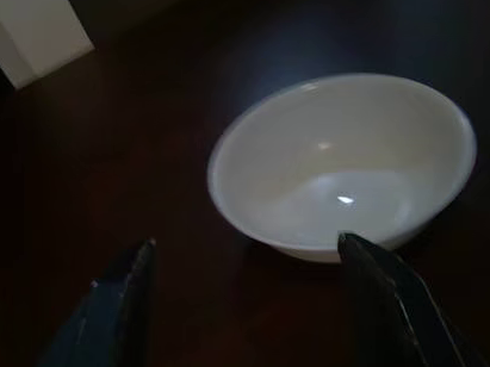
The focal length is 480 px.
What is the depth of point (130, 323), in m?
0.080
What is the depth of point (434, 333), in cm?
7.3
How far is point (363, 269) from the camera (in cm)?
9.3
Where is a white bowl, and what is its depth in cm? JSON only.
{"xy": [364, 155], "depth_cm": 30.8}
